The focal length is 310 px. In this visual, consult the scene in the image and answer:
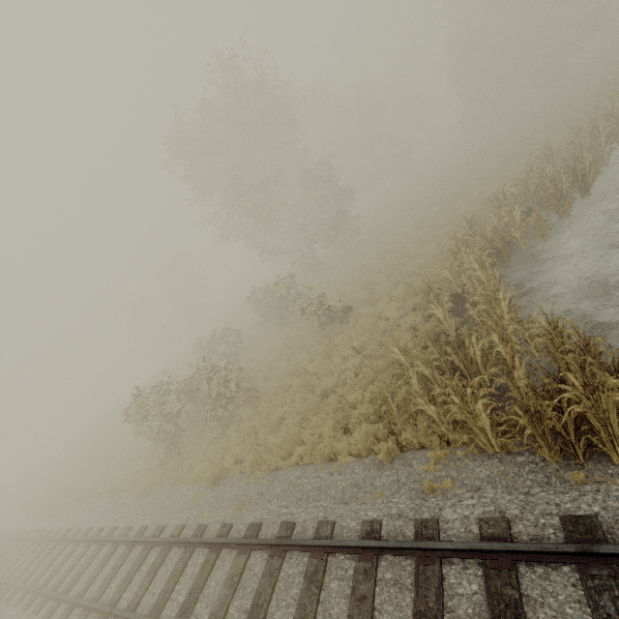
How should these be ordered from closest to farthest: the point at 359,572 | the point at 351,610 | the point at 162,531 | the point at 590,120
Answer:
the point at 351,610 → the point at 359,572 → the point at 162,531 → the point at 590,120

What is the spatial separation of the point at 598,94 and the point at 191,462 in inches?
1376

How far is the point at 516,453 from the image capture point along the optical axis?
5391mm

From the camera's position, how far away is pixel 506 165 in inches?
798

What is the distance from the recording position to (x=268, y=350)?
1808 cm

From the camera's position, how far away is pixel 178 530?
8703mm

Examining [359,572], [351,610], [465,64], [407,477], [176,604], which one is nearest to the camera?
[351,610]

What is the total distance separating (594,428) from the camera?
4285 millimetres

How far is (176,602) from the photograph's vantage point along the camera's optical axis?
22.3 feet

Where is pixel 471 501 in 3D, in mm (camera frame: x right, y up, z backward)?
(2650, -3140, -5062)

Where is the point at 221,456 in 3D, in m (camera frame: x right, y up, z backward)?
(-3.26, -5.50, -11.54)

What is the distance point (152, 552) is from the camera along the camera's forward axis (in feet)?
28.4

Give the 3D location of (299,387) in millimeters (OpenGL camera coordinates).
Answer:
(-390, -2993, -11898)

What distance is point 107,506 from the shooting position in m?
13.1

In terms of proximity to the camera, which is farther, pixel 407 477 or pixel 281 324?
pixel 281 324

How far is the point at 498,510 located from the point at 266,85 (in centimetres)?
2901

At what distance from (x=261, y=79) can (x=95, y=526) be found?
2903cm

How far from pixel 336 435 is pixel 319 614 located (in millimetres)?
3987

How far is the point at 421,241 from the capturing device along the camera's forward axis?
712 inches

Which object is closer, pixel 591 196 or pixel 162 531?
pixel 162 531
